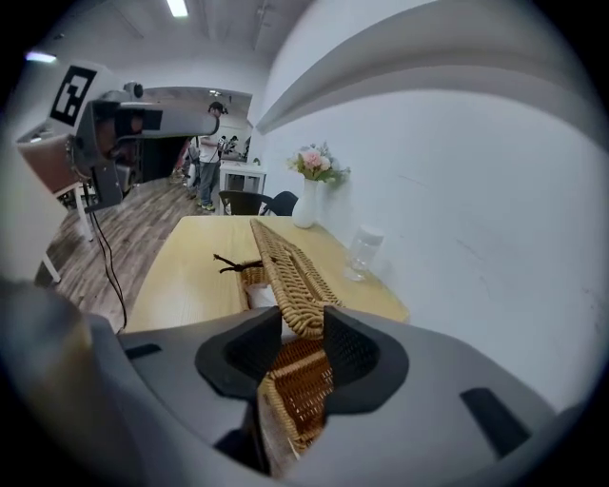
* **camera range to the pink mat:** not in the image
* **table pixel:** (181, 277)
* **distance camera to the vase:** 22.9 in
